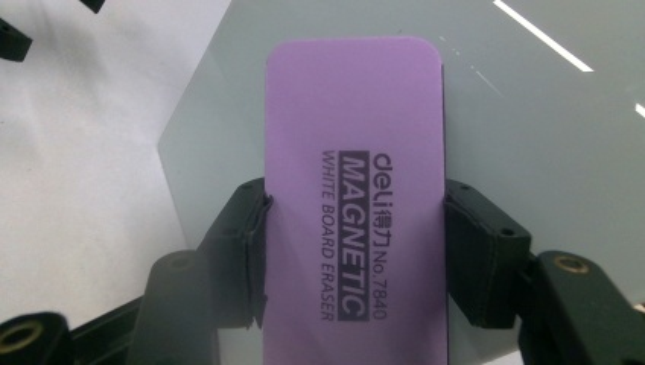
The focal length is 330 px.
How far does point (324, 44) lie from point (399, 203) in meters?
0.05

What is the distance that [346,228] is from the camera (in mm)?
88

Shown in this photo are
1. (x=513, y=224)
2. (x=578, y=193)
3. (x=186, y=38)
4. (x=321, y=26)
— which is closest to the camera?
(x=513, y=224)

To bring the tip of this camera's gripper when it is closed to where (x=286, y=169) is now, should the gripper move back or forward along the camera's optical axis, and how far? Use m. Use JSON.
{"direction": "back", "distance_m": 0.021}

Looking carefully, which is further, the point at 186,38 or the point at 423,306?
the point at 186,38

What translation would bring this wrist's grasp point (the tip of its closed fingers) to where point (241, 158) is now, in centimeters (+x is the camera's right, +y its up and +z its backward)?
(-5.3, 2.2, -6.9)

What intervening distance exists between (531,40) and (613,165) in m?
0.04

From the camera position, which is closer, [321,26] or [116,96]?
[321,26]

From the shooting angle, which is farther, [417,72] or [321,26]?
[321,26]

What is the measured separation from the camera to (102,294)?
19.1 centimetres

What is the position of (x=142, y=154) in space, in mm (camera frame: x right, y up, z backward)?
(-138, 22, -253)

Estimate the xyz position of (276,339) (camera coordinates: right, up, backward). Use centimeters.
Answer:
(-1.2, -4.2, -8.9)

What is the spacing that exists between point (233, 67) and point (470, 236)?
0.527ft

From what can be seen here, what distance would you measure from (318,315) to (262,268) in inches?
0.78

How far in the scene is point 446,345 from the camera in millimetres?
84

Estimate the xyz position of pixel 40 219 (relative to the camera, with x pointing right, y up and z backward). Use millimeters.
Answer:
(-175, -23, -204)

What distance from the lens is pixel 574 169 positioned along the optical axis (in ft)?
0.32

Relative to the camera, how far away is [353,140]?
89 millimetres

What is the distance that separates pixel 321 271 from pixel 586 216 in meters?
0.08

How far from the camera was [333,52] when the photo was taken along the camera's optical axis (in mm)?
90

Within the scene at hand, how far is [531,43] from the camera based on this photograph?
104 millimetres

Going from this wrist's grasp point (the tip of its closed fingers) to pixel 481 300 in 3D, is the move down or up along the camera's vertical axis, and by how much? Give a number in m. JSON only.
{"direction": "down", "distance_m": 0.018}

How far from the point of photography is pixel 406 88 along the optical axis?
3.46 inches

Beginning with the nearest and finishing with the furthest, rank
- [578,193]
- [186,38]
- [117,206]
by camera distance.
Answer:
[578,193] → [117,206] → [186,38]

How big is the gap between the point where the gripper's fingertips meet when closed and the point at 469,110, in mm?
54

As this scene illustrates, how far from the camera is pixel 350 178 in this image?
89 mm
